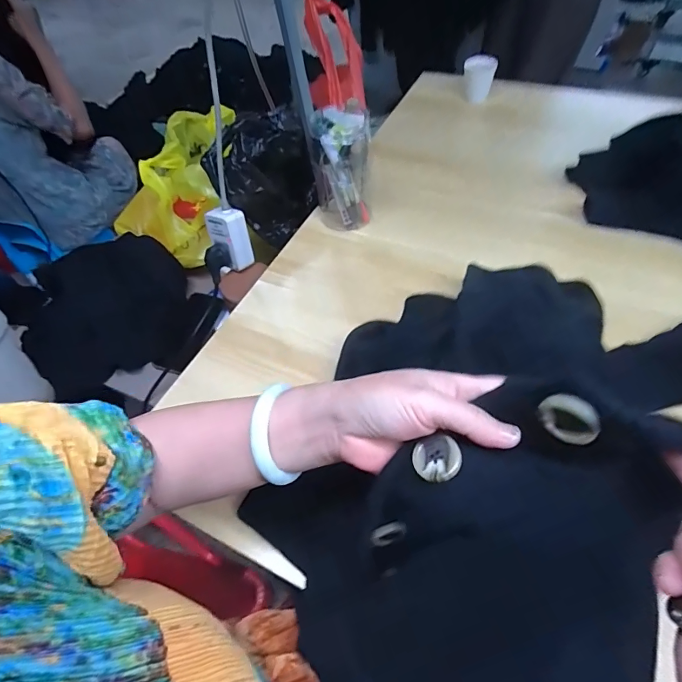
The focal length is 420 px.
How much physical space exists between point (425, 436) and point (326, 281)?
384mm

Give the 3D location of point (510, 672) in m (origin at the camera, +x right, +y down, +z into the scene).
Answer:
(0.098, 0.191, 0.239)

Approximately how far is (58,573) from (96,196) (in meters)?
1.509

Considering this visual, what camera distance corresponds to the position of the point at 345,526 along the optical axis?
0.339 m

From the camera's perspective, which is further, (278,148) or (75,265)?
(75,265)

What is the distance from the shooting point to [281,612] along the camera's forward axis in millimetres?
467

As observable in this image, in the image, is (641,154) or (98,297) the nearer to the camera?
(641,154)

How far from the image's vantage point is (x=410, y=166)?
670 mm

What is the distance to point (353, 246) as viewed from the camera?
2.046 ft

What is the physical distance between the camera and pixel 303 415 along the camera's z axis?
269 millimetres

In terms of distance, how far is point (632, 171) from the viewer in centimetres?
59.5

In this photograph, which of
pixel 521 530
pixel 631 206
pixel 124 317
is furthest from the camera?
pixel 124 317

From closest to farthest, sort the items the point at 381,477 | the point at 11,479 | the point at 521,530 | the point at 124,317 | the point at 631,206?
the point at 11,479
the point at 521,530
the point at 381,477
the point at 631,206
the point at 124,317

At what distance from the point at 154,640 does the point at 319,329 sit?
38.8 centimetres

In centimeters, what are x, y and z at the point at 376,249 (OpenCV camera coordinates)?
(5.2, -13.3, 60.7)

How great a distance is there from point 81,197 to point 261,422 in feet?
4.726

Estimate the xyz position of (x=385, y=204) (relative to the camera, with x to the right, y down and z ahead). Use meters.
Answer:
(0.068, -0.212, 0.643)

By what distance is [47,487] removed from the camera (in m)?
0.185

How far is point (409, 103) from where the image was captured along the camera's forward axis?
0.838 m

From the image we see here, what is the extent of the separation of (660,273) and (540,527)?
1.615 ft

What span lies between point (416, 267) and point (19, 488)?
0.489m

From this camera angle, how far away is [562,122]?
0.688m

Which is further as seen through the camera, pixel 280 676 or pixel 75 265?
pixel 75 265
